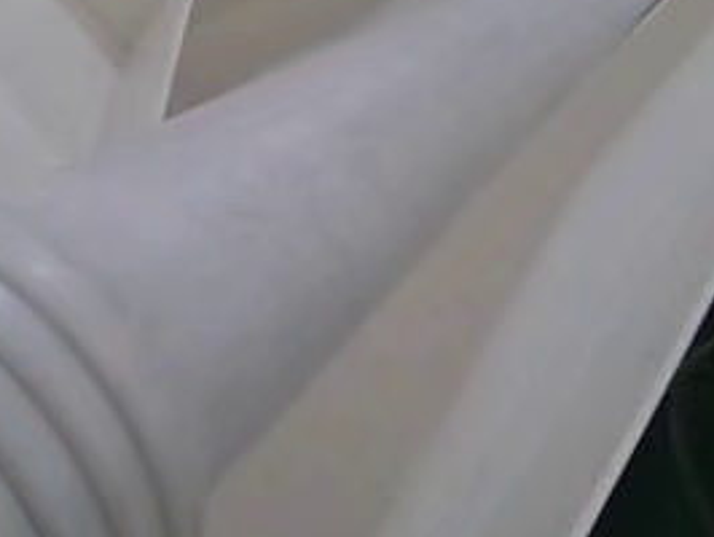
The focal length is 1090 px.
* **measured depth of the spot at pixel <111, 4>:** 19.1 centimeters
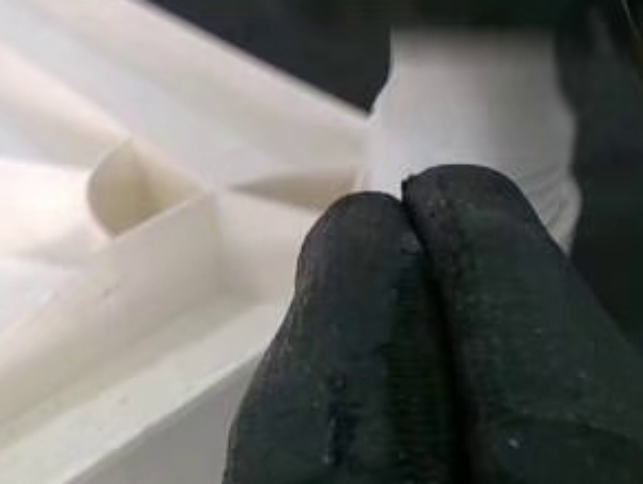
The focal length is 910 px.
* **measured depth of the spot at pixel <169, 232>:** 22.3 centimeters
